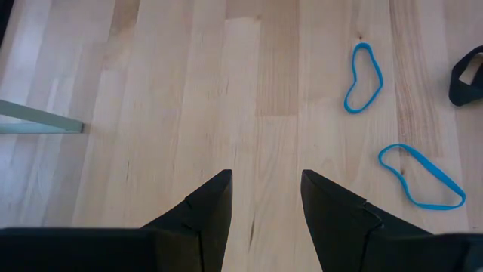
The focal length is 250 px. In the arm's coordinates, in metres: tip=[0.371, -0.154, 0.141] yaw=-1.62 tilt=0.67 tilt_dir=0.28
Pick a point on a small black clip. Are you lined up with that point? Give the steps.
Small black clip: pixel (466, 74)
Spot straight below the gripper: (290, 196)
Error right in the image ≈ 0.167 m
Error up in the image ≈ 0.107 m
Image right, in the arm's axes = (cos(yaw), sin(yaw)) = (cos(-1.62), sin(-1.62)) = (-0.049, -0.999)
Image up, in the arm's axes = (-sin(yaw), cos(yaw)) = (0.999, -0.049)
Move = error right · image right + error up · image up = 0.167 · (-0.049, -0.999) + 0.107 · (0.999, -0.049) = (0.099, -0.172) m
Goal = tip + move = (0.371, -0.154) + (0.099, -0.172) = (0.470, -0.326) m
Distance to move = √(0.099² + (-0.172)²) = 0.198 m
Lined up (within 0.02 m)? 0.198 ≥ 0.02, so no
